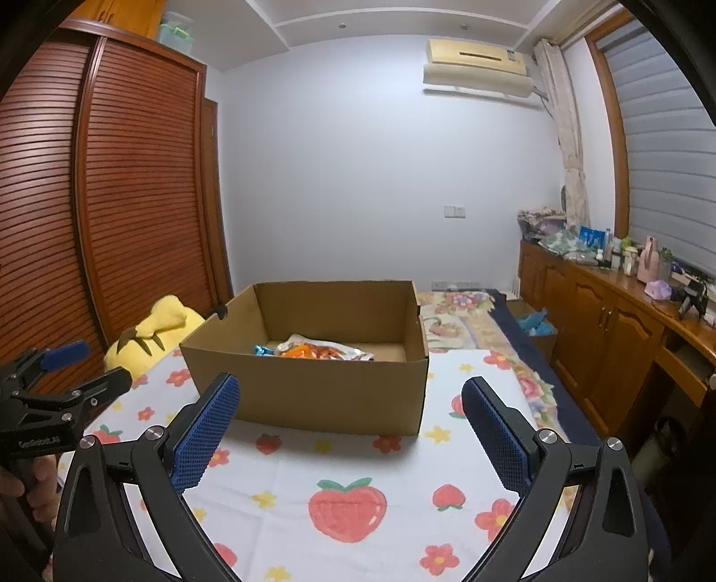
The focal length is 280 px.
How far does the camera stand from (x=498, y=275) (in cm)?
207.3

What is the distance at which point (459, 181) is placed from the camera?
1.861 metres

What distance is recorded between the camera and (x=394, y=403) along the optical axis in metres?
0.283

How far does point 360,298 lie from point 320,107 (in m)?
1.989

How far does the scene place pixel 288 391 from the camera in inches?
11.58

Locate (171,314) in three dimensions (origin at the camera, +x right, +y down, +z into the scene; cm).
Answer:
(-55.3, 5.7, 71.9)

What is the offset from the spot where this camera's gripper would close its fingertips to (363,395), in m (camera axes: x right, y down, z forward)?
(0.012, 0.070, 0.153)

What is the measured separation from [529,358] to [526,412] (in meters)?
0.692

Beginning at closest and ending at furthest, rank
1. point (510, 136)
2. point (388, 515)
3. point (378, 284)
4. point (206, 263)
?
point (388, 515) < point (378, 284) < point (206, 263) < point (510, 136)

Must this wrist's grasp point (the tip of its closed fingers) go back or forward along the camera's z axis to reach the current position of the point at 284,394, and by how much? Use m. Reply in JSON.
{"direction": "forward", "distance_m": 0.169}

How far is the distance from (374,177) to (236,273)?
149.3cm

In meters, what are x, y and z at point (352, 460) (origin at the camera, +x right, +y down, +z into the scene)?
(0.002, 0.188, 0.278)

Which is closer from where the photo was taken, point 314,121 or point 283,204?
point 314,121

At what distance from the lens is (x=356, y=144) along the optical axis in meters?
1.872

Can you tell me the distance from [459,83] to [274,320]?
213.4 cm

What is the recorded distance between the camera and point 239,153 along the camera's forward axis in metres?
1.993

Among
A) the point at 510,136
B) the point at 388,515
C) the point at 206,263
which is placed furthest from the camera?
the point at 510,136

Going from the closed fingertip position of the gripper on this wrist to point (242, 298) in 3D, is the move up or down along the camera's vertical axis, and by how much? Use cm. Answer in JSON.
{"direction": "up", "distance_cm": 3.3}

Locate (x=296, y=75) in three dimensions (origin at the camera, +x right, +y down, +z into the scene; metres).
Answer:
(-0.444, -1.810, 1.696)

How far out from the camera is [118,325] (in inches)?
28.08

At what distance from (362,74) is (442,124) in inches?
29.55

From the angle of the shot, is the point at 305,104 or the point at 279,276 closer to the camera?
the point at 305,104

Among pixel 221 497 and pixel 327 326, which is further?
pixel 327 326

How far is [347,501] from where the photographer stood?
8.85 inches

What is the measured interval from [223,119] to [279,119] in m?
0.571

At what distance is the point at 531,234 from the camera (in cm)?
174.3

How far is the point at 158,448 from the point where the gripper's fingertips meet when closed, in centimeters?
9.3
